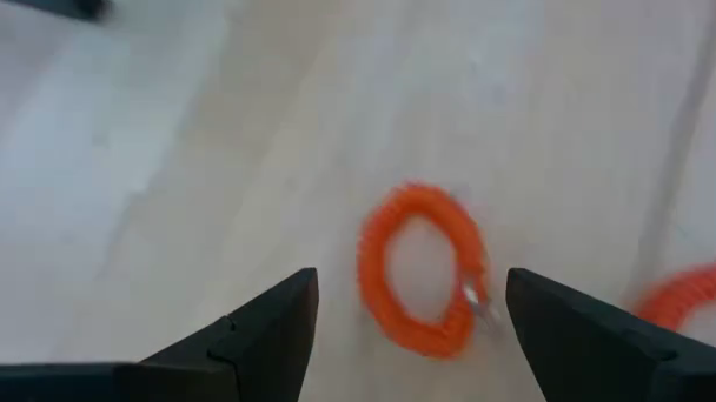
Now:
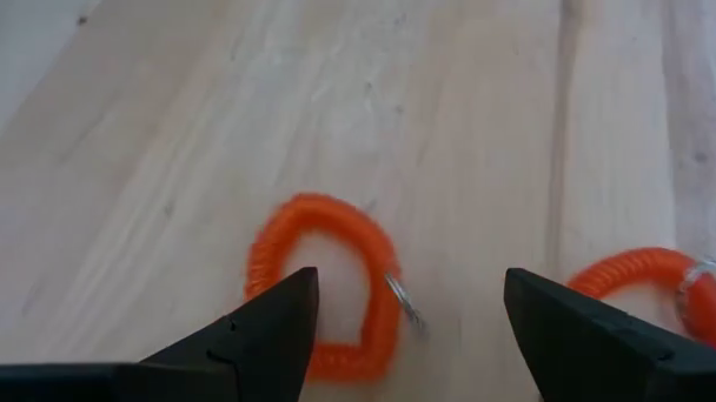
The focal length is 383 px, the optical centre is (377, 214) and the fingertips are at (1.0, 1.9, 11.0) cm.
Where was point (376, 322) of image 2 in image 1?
[455, 311]
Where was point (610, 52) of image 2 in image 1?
out of view
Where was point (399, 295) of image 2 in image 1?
[468, 296]
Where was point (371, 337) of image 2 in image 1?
[450, 324]
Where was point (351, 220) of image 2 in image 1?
[446, 213]
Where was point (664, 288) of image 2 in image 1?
out of view
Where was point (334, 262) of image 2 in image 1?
[432, 247]
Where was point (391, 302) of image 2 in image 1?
[464, 298]
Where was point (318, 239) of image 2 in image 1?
[420, 224]
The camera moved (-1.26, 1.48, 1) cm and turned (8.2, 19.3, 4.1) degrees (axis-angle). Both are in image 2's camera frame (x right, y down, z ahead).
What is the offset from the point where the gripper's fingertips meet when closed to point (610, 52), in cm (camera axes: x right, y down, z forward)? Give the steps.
Same point in image 1: out of view, so can't triangulate
Estimated depth ~ 16.6 cm
Right of the camera = (x - centre x) * depth / focal length = (610 - 377) * 16.6 / 383 = 10.1 cm
Down from the camera = (y - centre y) * depth / focal length = (52 - 214) * 16.6 / 383 = -7.0 cm
Offset = (right, down, depth) - fingertips = (10.1, -7.0, 16.6) - (1.0, 1.9, 11.0) = (9.1, -8.9, 5.6) cm
If I closed now, would that point be between the fingertips? no
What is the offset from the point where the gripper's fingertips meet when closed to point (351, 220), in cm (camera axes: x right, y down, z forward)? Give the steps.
Same point in image 1: (446, 213)
Lens distortion: small
With the camera's turn undone = (446, 213) rotated by (-8.2, -19.3, -4.1) degrees = (317, 268)
Shift in y = 268 - 220 = 48 px
Pixels from centre = 268 - 214 = 54 px
Depth = (focal length * move down - pixels from centre * move ahead) / shift = (383 * 1.48 - 54 * 1) / 48 = (566.84 - 54) / 48 = 512.84 / 48 = 10.7 cm
Right of the camera = (x - centre x) * depth / focal length = (351 - 377) * 10.7 / 383 = -0.7 cm
Down from the camera = (y - centre y) * depth / focal length = (220 - 214) * 10.7 / 383 = 0.2 cm
Offset = (right, down, depth) - fingertips = (-0.7, 0.2, 10.7) - (1.0, 1.9, 11.0) = (-1.7, -1.7, -0.3) cm
If I closed now, would that point be between the fingertips? maybe
